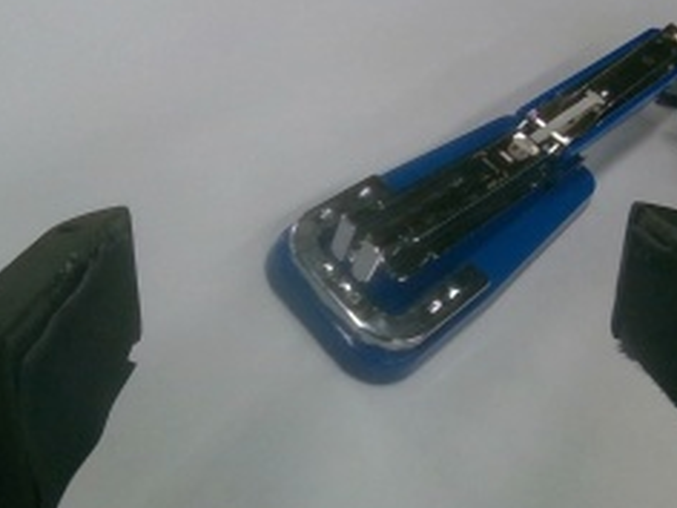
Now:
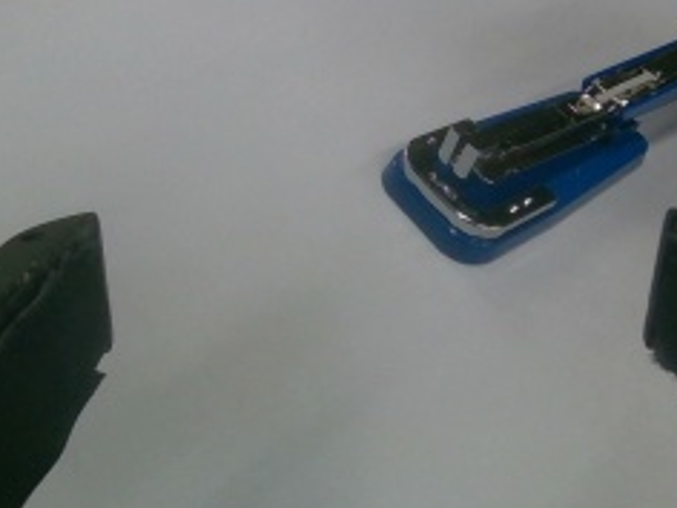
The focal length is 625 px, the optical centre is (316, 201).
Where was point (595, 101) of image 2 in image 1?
[531, 142]
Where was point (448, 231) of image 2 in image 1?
[353, 345]
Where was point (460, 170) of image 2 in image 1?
[360, 271]
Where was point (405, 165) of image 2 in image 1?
[293, 253]
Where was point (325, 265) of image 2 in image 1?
[187, 414]
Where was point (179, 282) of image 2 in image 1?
out of view
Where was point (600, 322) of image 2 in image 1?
[550, 445]
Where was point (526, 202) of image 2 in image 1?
[451, 294]
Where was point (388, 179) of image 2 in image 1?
[274, 269]
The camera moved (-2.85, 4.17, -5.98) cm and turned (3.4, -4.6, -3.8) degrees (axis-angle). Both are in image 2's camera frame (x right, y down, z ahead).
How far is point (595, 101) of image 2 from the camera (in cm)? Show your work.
In image 1: (531, 142)
Lens distortion: small
Without the rotation = (531, 142) rotated by (-3.4, 4.6, 3.8) degrees = (590, 194)
Parallax in y = 194 - 101 = 93 px
Pixels from centre = 194 - 201 = -7 px
Depth = (focal length * move down - pixels from centre * move ahead) / parallax = (625 * 4.17 - (-7) * (-5.98)) / 93 = (2606.25 - 41.86) / 93 = 2564.39 / 93 = 27.6 cm
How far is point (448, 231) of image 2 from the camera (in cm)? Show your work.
In image 1: (353, 345)
Lens distortion: small
Without the rotation = (353, 345) rotated by (-3.4, 4.6, 3.8) degrees = (394, 390)
Parallax in y = 390 - 231 = 159 px
Pixels from centre = 390 - 201 = 189 px
Depth = (focal length * move down - pixels from centre * move ahead) / parallax = (625 * 4.17 - 189 * (-5.98)) / 159 = (2606.25 - (-1130.22)) / 159 = 3736.47 / 159 = 23.5 cm
